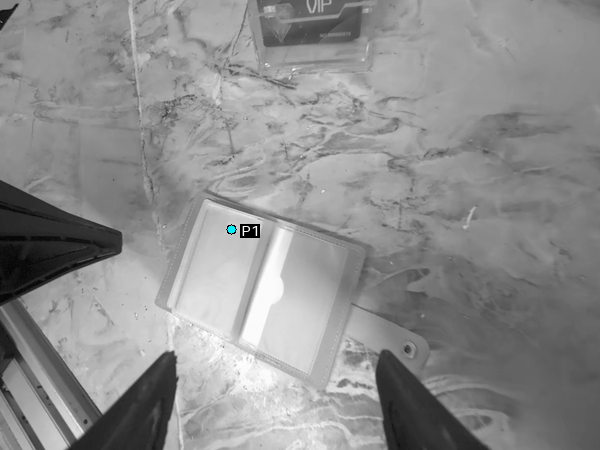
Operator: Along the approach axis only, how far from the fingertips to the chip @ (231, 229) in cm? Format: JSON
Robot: {"value_cm": 12.9}
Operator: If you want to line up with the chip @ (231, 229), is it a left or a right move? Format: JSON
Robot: {"value": "left"}
